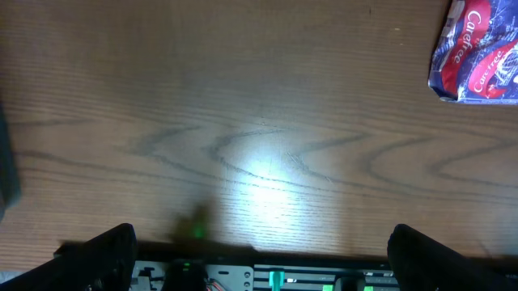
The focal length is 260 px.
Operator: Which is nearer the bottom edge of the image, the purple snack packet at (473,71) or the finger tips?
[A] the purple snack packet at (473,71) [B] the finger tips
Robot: [B]
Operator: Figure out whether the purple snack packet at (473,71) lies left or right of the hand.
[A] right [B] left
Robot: [A]
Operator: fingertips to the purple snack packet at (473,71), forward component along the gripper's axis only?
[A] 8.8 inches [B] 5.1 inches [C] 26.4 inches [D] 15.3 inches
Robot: [A]
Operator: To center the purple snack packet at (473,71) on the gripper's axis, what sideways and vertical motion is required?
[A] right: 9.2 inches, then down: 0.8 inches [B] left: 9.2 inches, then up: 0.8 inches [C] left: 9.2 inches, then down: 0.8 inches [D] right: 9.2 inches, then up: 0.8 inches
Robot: [D]
